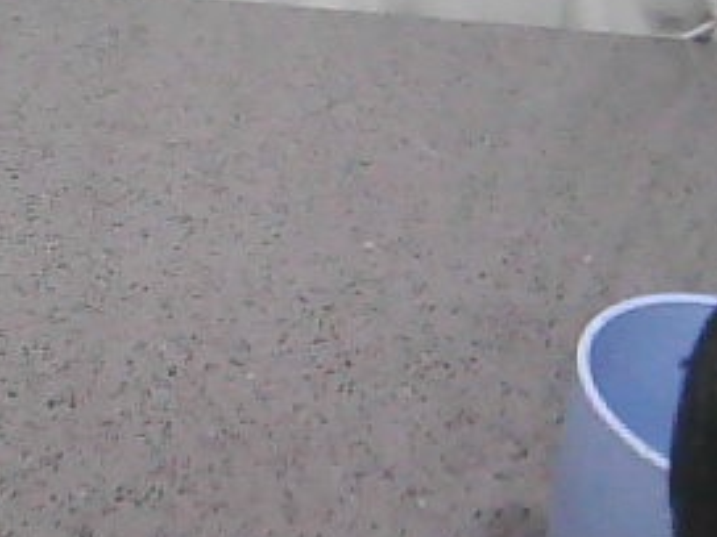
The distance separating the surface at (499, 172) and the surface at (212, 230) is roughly 152 millimeters.
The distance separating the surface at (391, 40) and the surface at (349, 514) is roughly 379 millimeters.
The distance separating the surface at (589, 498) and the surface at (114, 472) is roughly 164 millimeters.
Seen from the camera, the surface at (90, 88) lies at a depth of 633 millimeters.
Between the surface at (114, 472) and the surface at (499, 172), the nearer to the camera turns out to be the surface at (114, 472).
